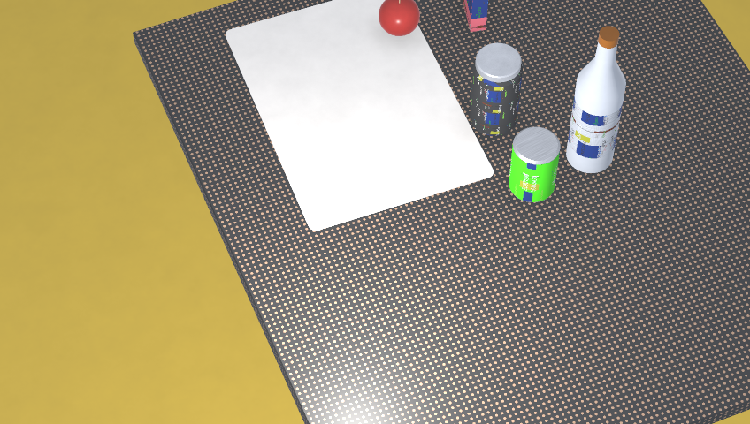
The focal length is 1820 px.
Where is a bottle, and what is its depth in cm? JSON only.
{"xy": [597, 108], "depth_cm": 279.9}
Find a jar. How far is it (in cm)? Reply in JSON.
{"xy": [495, 89], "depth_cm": 287.5}
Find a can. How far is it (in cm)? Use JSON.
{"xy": [534, 164], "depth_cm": 281.6}
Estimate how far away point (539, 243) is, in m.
2.86
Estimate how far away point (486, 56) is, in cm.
287.9
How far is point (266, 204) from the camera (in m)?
2.90
